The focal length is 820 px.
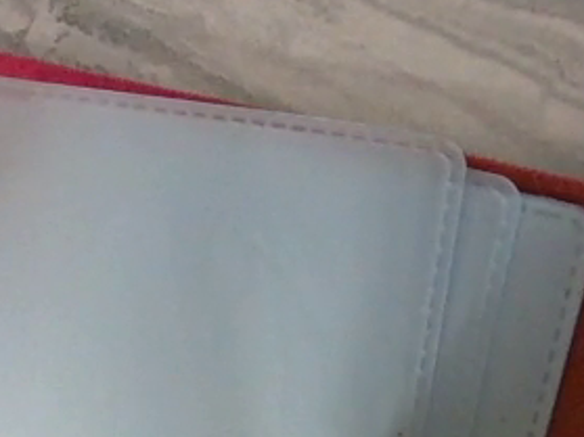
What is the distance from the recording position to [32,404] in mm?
103

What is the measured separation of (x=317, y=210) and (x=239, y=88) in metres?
0.02

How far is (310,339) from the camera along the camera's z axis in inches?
3.45

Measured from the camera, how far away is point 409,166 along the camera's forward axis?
83 millimetres

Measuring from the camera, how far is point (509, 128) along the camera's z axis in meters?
0.09

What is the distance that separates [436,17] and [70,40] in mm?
47

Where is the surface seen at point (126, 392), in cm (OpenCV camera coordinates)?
(-2.0, 2.1, 9.7)

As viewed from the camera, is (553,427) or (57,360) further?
(57,360)

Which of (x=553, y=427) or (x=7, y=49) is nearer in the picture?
(x=553, y=427)

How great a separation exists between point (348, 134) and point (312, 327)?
0.068 ft

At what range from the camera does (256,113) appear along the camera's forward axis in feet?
0.30

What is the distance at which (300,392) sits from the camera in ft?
0.29

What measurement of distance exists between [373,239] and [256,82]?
25 mm

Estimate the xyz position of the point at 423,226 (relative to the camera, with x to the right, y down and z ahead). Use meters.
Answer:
(0.013, 0.001, 0.083)

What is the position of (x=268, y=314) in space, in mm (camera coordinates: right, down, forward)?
(-3, 11, 89)

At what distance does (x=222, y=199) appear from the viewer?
0.299 feet

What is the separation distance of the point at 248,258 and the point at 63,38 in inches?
1.58

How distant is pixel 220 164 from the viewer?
3.60 inches

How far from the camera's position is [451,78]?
8.9 cm

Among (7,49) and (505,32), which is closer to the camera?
(505,32)
